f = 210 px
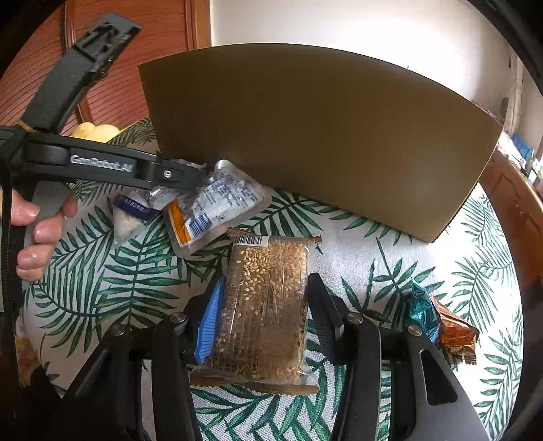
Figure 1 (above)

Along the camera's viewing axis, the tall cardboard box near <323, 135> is 13 cm out.
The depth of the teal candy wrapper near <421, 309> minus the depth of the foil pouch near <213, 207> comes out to -6 cm.
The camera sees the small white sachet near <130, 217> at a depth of 15 cm.
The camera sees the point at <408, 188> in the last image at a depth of 12 cm.
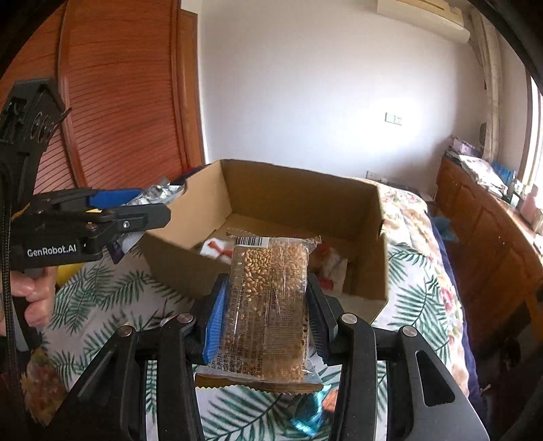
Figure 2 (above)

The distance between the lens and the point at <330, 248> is 36 cm.
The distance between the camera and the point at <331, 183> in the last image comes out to 34 cm.
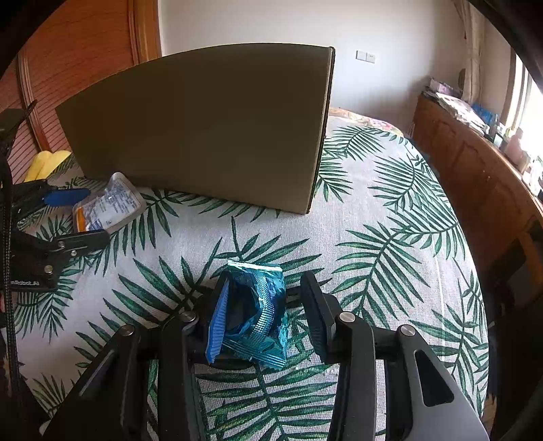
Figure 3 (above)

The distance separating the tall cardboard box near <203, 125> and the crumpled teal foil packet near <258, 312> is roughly 12 cm.
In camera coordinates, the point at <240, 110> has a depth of 11 cm.
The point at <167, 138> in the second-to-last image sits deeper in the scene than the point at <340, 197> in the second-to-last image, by 70 cm.
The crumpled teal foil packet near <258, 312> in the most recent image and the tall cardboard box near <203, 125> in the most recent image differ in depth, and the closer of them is the crumpled teal foil packet.
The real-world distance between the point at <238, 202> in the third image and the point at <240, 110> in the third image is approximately 8 cm.
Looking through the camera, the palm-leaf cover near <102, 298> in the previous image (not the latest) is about 26 cm away.
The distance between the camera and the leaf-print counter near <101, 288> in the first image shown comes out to 12 cm.
